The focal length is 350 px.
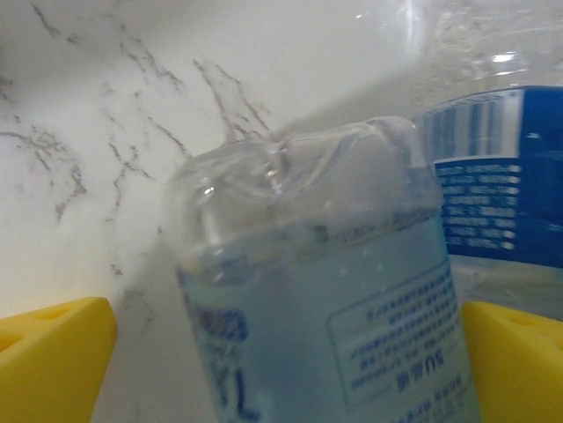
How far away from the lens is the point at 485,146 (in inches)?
3.51

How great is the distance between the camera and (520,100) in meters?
0.09

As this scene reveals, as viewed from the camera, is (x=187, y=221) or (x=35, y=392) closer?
(x=35, y=392)

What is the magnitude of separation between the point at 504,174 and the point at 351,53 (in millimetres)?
73

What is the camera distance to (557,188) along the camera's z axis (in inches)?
3.15

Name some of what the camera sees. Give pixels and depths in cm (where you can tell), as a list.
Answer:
- clear bottle (317,291)
- blue-labelled bottle (501,194): 8.4 cm

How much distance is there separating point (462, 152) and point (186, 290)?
8.5 cm

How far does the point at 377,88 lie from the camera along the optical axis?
0.13 meters

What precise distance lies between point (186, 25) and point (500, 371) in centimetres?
12.5

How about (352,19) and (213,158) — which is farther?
(352,19)

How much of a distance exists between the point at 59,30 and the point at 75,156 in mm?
34

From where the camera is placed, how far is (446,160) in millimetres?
96

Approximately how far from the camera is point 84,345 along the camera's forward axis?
0.273 ft

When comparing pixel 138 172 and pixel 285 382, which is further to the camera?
pixel 138 172

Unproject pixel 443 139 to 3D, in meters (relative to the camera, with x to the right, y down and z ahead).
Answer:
(0.047, -0.020, 0.098)

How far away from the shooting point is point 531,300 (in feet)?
0.30

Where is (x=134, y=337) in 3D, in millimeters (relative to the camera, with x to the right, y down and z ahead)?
(-41, 36, 97)

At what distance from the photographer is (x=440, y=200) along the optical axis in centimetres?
9.3
